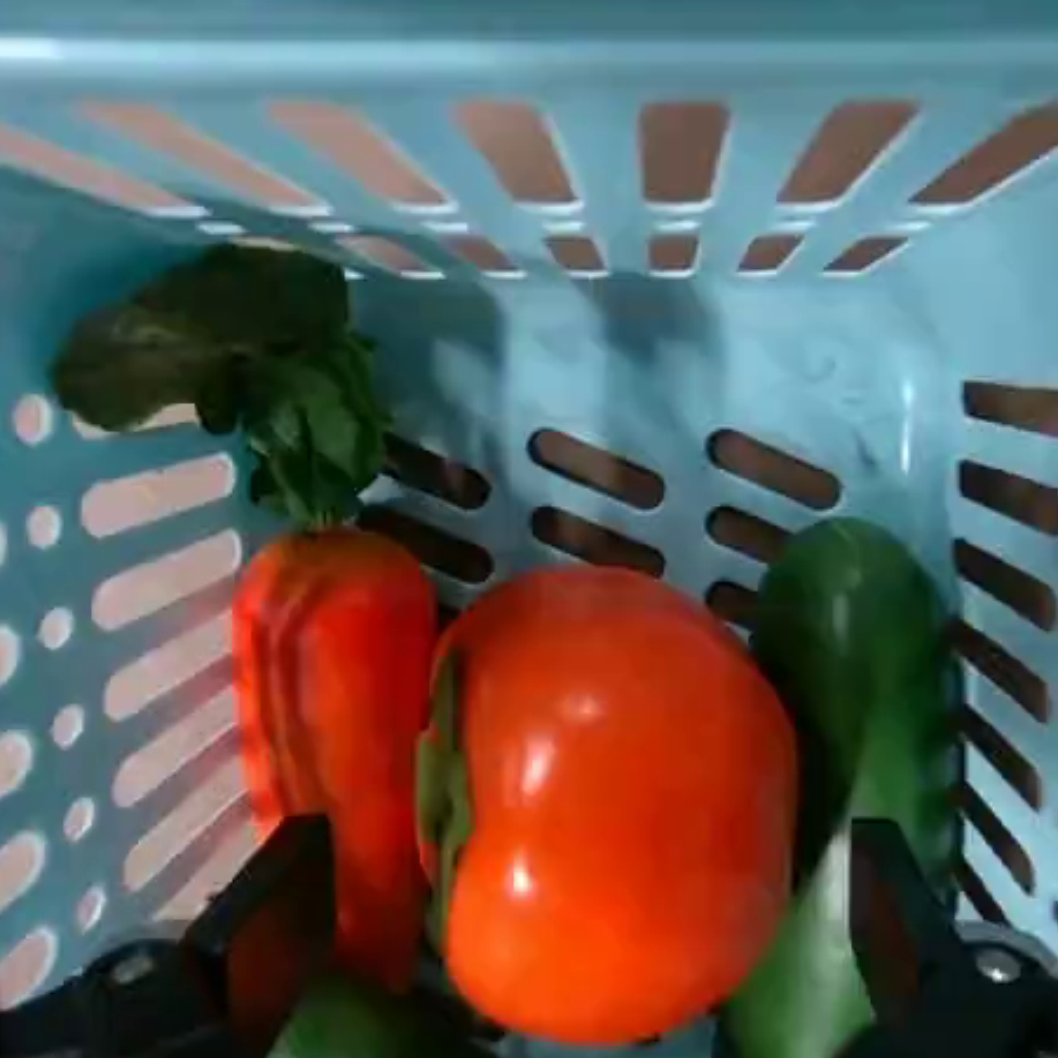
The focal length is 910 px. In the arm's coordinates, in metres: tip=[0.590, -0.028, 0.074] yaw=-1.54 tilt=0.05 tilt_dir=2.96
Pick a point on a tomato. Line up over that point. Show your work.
Tomato: at (615, 803)
Going straight down, the gripper lands at: (598, 828)
Offset right in the picture ~ 0.003 m
Offset up in the picture ~ 0.008 m
Picture right, in the arm's axes = (cos(yaw), sin(yaw)) = (cos(-1.54), sin(-1.54)) = (0.031, -1.000)
Picture up, in the arm's axes = (-sin(yaw), cos(yaw)) = (1.000, 0.031)
Move = offset right * picture right + offset up * picture up = 0.003 * (0.031, -1.000) + 0.008 * (1.000, 0.031) = (0.008, -0.003) m
Target = tip + move = (0.590, -0.028) + (0.008, -0.003) = (0.598, -0.031) m
Length of the move = sqrt(0.008**2 + (-0.003)**2) = 0.009 m
Already lined up (within 0.02 m)? 0.009 < 0.02, so yes
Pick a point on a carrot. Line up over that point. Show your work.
Carrot: at (334, 733)
Going straight down, the gripper lands at: (598, 828)
Offset right in the picture ~ -0.054 m
Offset up in the picture ~ 0.008 m
Picture right, in the arm's axes = (cos(yaw), sin(yaw)) = (cos(-1.54), sin(-1.54)) = (0.031, -1.000)
Picture up, in the arm's axes = (-sin(yaw), cos(yaw)) = (1.000, 0.031)
Move = offset right * picture right + offset up * picture up = -0.054 * (0.031, -1.000) + 0.008 * (1.000, 0.031) = (0.006, 0.054) m
Target = tip + move = (0.590, -0.028) + (0.006, 0.054) = (0.596, 0.026) m
Length of the move = sqrt(0.006**2 + 0.054**2) = 0.054 m
Already lined up (within 0.02 m)? 0.054 >= 0.02, so no
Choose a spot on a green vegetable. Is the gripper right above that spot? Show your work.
Green vegetable: at (852, 768)
Going straight down, the gripper lands at: (598, 828)
Offset right in the picture ~ 0.049 m
Offset up in the picture ~ -0.003 m
Picture right, in the arm's axes = (cos(yaw), sin(yaw)) = (cos(-1.54), sin(-1.54)) = (0.031, -1.000)
Picture up, in the arm's axes = (-sin(yaw), cos(yaw)) = (1.000, 0.031)
Move = offset right * picture right + offset up * picture up = 0.049 * (0.031, -1.000) + (-0.003) * (1.000, 0.031) = (-0.001, -0.049) m
Target = tip + move = (0.590, -0.028) + (-0.001, -0.049) = (0.589, -0.077) m
Length of the move = sqrt((-0.001)**2 + (-0.049)**2) = 0.049 m
Lined up (within 0.02 m)? 0.049 >= 0.02, so no
